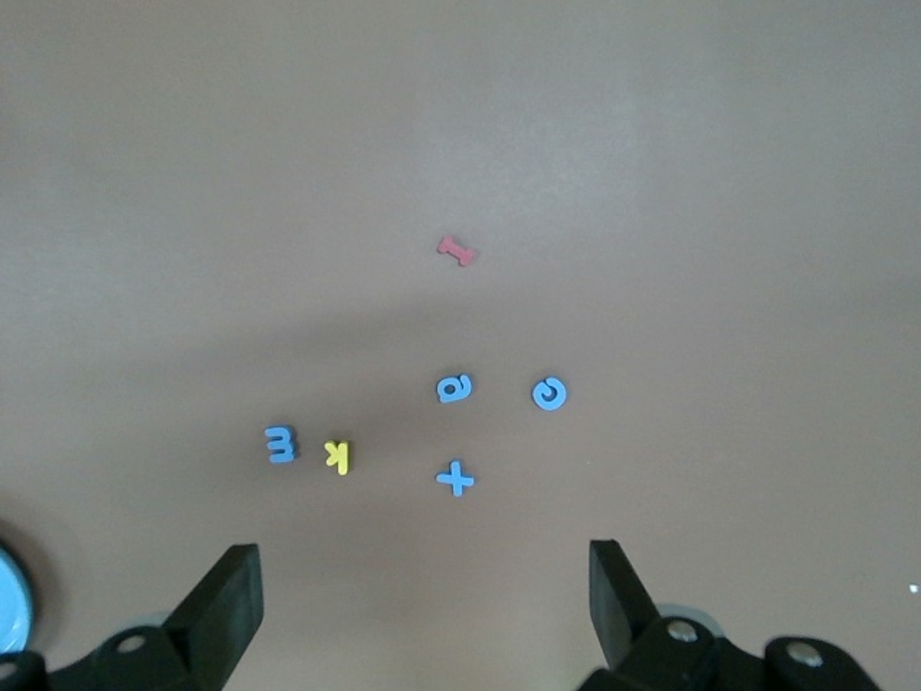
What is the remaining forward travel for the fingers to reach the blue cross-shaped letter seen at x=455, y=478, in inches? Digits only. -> 15.7
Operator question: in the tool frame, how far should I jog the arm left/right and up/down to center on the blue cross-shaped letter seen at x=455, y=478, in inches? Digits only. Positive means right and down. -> (0.2, 4.8)
